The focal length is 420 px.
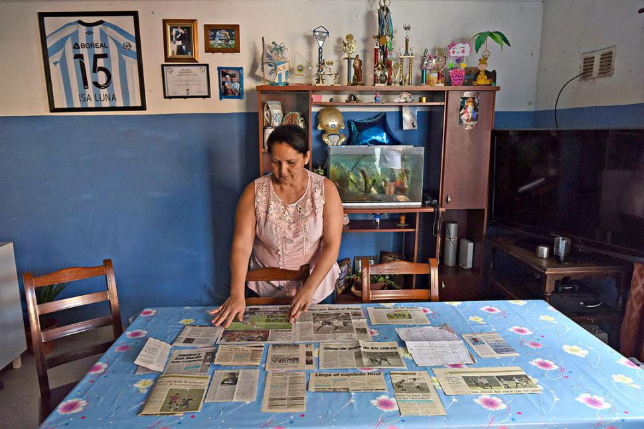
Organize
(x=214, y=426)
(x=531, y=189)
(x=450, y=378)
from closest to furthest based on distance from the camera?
1. (x=214, y=426)
2. (x=450, y=378)
3. (x=531, y=189)

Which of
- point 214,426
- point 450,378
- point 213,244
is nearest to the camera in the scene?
point 214,426

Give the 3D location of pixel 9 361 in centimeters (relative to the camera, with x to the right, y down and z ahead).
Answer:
(-188, 89, 254)

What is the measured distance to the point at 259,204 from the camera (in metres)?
1.93

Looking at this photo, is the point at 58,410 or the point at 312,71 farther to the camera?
the point at 312,71

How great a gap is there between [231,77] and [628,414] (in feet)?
8.80

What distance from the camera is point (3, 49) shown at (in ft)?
9.10

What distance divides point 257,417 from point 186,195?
2.18 metres

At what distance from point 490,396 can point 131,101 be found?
276cm

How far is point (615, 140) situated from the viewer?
2.06 metres

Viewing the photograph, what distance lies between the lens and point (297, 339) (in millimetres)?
1482

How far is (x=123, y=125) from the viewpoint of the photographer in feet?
9.49

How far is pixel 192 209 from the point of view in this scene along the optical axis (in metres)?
3.03

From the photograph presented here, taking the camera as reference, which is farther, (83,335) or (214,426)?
(83,335)

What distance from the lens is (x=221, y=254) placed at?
3.09 metres

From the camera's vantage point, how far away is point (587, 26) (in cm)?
248

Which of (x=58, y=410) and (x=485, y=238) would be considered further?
(x=485, y=238)

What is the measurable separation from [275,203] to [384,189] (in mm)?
1069

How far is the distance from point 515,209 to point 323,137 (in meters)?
1.33

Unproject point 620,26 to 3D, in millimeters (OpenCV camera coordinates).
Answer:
(1587, -999, 2238)

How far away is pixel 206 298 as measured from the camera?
10.3 ft

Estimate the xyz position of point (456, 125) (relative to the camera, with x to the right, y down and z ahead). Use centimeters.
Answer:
(87, -58, 272)

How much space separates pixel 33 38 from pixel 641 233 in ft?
12.1
